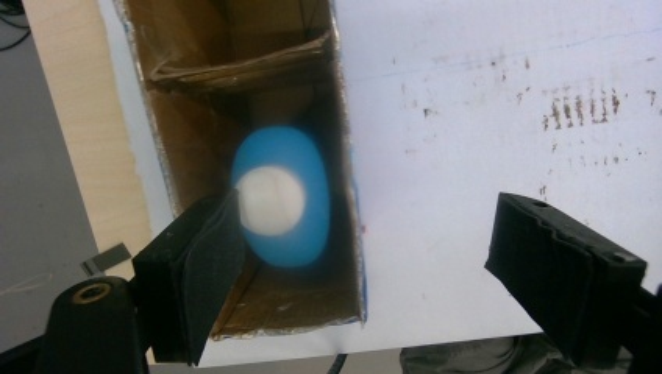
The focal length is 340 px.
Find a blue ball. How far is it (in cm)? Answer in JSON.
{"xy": [278, 175], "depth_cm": 15.2}
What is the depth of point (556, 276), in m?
0.073
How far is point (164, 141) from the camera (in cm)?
18.1
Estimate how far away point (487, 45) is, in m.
0.314
